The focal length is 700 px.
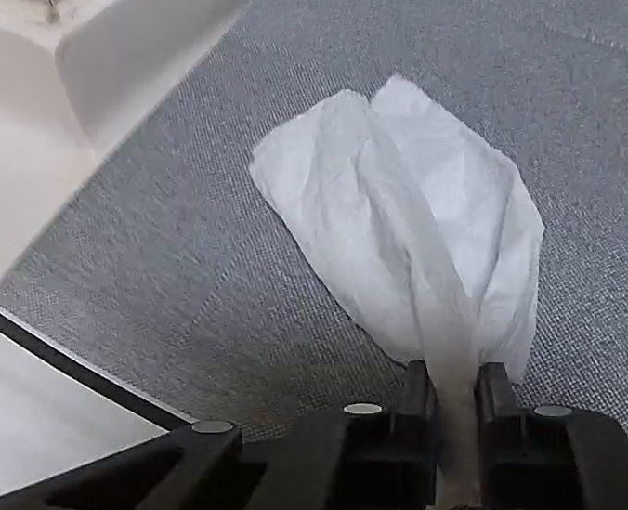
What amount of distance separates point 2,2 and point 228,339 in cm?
16.9

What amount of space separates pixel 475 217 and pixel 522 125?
82mm

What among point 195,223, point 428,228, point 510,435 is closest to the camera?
point 510,435

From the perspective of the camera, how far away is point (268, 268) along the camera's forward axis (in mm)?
204

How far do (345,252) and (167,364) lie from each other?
0.061 m

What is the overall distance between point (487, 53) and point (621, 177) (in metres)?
0.075

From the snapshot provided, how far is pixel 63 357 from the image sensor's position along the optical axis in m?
0.193

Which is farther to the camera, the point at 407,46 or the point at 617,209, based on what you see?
the point at 407,46

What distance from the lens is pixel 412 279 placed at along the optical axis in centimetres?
15.6

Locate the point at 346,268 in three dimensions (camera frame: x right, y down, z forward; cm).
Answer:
(0.8, 0.3, 16.9)

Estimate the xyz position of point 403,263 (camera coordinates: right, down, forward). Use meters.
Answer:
(0.021, 0.002, 0.160)

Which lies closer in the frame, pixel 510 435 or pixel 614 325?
pixel 510 435

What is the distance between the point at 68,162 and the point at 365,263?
0.488 ft

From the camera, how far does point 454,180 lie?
17.2 cm

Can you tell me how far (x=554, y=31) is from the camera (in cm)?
25.7

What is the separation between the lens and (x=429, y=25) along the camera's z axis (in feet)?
0.870

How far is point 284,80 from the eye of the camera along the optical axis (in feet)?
0.835

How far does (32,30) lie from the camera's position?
235mm

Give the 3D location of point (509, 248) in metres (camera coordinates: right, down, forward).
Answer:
(0.047, -0.001, 0.162)

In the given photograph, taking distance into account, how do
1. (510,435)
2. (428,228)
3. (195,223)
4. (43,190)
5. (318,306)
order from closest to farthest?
(510,435) < (428,228) < (318,306) < (195,223) < (43,190)

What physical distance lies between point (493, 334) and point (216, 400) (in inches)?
2.98

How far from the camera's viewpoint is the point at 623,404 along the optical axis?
16.4 cm
